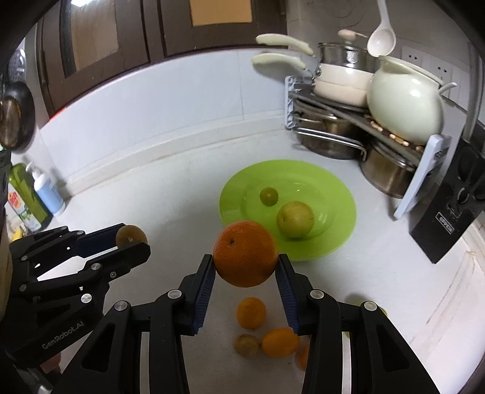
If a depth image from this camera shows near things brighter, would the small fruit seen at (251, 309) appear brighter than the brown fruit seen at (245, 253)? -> no
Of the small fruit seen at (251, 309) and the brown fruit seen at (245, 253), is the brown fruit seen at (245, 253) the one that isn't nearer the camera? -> no
